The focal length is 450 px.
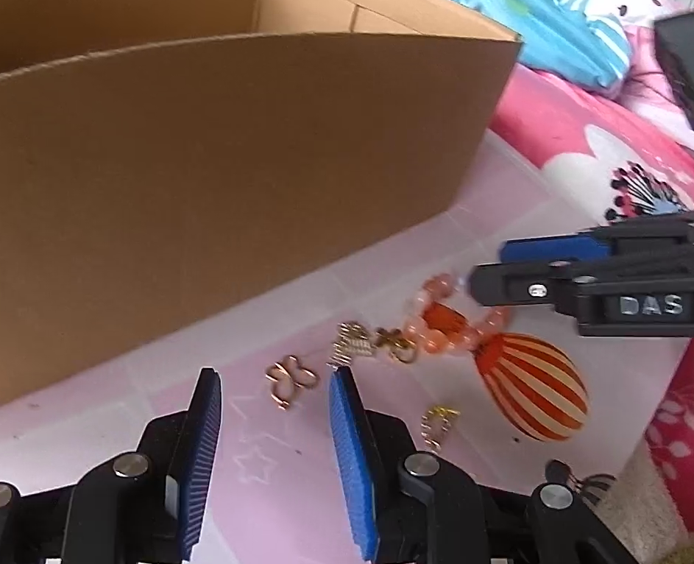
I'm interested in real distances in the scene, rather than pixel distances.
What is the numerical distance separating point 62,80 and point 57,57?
224 millimetres

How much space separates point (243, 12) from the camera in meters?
0.294

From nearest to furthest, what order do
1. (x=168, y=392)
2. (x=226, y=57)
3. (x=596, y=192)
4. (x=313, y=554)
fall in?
(x=226, y=57), (x=313, y=554), (x=168, y=392), (x=596, y=192)

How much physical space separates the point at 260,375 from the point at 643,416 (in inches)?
7.77

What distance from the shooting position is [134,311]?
0.134m

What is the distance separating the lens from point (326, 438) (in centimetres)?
14.9

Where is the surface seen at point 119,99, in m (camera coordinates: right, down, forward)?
(-0.045, -0.038, 0.079)

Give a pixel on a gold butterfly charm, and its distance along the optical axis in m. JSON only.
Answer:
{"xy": [292, 381], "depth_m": 0.161}

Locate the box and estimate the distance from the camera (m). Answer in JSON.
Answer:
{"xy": [125, 208], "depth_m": 0.102}

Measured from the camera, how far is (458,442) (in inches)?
6.34

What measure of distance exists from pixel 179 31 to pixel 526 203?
0.884 ft

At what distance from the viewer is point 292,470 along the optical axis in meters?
0.138

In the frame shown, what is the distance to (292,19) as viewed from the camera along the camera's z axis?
0.923 ft

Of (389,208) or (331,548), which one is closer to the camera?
(331,548)

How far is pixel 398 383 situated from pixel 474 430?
3.6 cm

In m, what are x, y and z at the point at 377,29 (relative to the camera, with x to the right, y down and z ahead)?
(0.023, -0.148, 0.238)

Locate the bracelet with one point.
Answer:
(423, 329)

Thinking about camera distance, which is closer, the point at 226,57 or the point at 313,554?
the point at 226,57

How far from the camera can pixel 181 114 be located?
93 millimetres

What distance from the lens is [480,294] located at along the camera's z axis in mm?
196
